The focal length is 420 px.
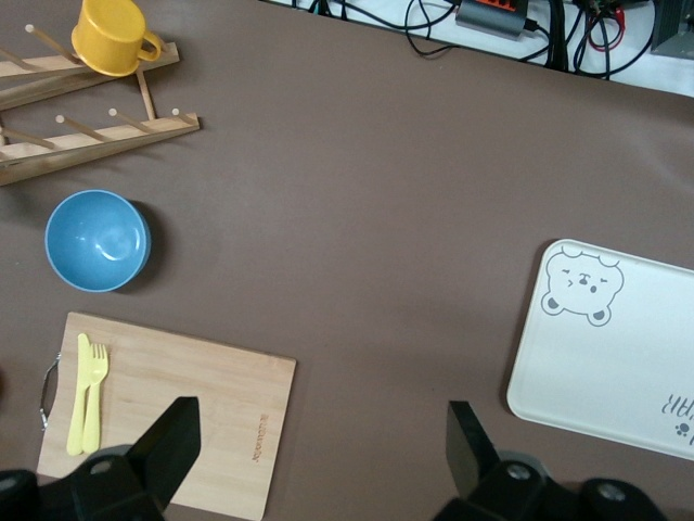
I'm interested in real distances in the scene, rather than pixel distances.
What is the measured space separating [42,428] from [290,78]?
618 mm

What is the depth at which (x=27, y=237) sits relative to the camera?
23.64 inches

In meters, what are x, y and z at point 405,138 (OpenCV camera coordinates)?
(0.078, -0.181, 0.602)

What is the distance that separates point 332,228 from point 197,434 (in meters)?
0.468

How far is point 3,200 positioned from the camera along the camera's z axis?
60.0 centimetres

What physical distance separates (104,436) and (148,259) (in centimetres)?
25.9

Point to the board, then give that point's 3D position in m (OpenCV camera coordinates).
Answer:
(163, 369), at (-0.265, 0.148, 0.592)

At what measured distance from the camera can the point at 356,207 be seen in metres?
0.603

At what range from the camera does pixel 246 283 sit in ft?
1.980

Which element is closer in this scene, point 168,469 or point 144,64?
point 168,469

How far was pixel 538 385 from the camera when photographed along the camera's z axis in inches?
23.82

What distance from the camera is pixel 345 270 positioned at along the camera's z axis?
0.605 m

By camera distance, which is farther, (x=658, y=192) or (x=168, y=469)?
(x=658, y=192)

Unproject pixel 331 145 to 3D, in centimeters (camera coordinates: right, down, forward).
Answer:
(-2.7, -17.0, 60.1)

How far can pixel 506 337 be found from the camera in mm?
608

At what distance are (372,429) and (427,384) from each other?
0.103 meters

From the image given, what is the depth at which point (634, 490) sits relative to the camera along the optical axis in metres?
0.099
